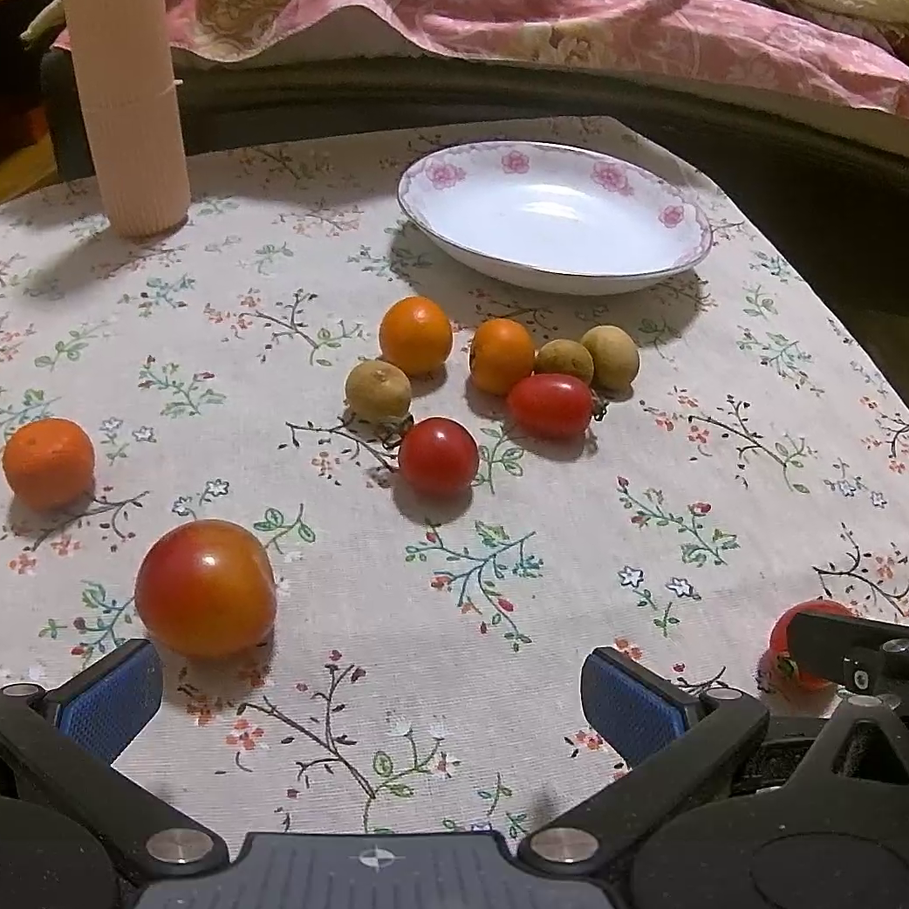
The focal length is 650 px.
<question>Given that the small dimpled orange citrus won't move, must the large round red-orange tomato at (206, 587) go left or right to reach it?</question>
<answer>Left.</answer>
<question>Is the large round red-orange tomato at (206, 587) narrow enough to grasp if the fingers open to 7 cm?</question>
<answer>Yep.</answer>
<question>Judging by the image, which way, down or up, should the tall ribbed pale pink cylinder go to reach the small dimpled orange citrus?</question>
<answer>Down.</answer>
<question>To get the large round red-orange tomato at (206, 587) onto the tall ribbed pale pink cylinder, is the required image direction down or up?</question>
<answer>Up.</answer>
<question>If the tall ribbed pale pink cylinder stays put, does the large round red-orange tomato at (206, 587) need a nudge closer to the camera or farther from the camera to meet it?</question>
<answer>Farther.</answer>
